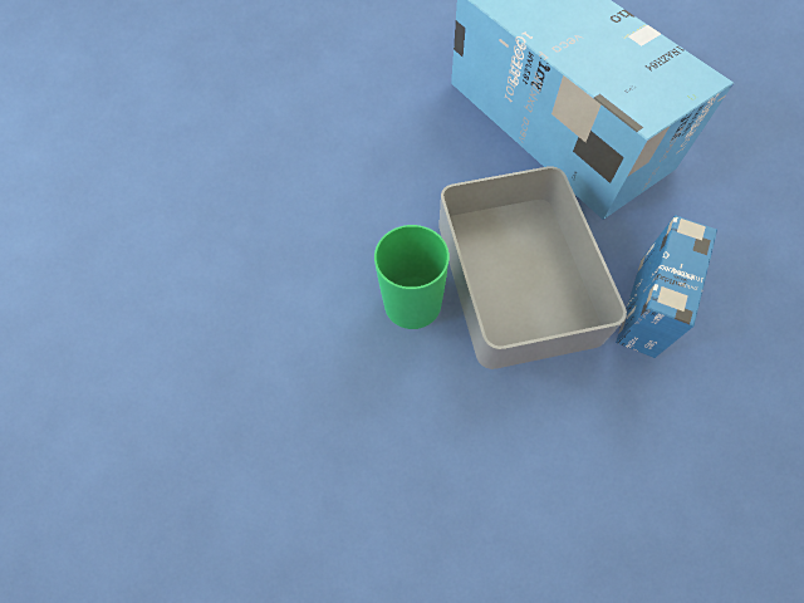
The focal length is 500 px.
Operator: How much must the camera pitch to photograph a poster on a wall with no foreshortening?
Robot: about 64°
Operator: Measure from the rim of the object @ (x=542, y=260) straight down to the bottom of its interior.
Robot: about 38 millimetres
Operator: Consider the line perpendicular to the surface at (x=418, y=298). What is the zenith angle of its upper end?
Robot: about 88°
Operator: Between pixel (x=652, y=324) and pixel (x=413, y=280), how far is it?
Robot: about 168 millimetres
